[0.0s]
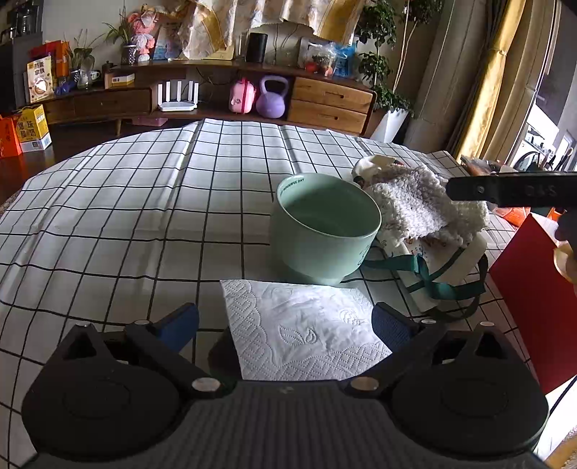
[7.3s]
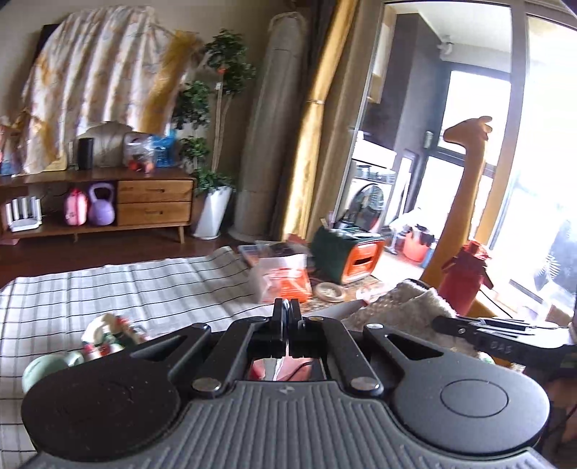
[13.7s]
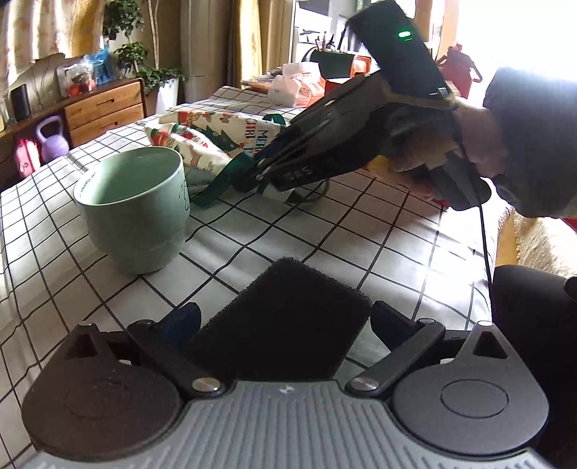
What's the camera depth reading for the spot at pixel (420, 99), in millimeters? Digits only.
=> 138
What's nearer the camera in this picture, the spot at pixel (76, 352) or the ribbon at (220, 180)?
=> spot at pixel (76, 352)
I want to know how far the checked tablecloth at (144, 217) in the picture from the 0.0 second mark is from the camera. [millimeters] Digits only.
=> 267
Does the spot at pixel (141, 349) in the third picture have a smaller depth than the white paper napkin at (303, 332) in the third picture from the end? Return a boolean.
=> true
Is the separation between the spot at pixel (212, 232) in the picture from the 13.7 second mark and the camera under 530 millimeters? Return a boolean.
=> true
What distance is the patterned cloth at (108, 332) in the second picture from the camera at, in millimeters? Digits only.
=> 345
